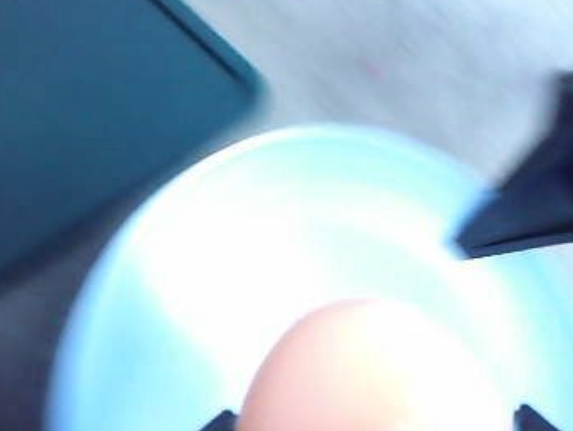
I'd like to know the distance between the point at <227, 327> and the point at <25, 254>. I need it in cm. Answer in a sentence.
Measured in 3D, the distance from the point at <227, 327> to the point at <25, 254> is 13.1 cm.

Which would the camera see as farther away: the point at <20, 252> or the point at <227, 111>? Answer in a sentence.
For the point at <20, 252> versus the point at <227, 111>, the deeper object is the point at <227, 111>.

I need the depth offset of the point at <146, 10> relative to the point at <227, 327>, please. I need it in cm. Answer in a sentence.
Measured from the camera, the point at <146, 10> sits behind the point at <227, 327> by 18.9 cm.

